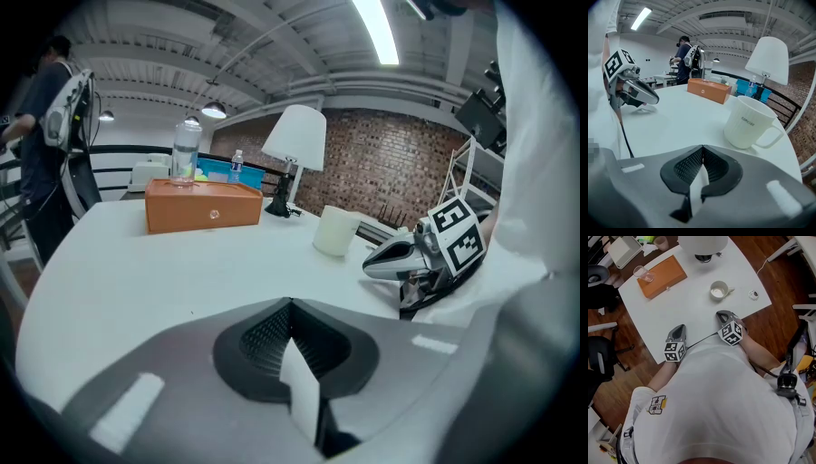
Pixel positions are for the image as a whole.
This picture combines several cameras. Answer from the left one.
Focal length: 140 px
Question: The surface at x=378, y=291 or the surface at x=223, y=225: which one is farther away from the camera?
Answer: surface at x=223, y=225

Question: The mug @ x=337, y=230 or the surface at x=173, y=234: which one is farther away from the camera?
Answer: mug @ x=337, y=230

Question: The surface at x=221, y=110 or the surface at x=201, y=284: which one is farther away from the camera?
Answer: surface at x=221, y=110

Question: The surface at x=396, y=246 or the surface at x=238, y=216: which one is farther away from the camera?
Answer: surface at x=238, y=216

